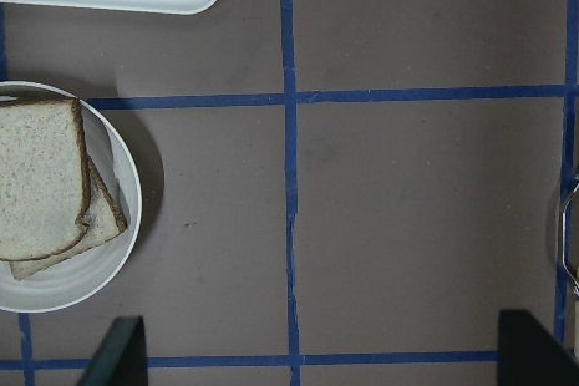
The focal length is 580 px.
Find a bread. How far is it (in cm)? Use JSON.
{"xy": [16, 153], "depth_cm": 46.2}
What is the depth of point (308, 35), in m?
0.486
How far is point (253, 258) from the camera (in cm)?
51.3
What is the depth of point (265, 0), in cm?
48.2
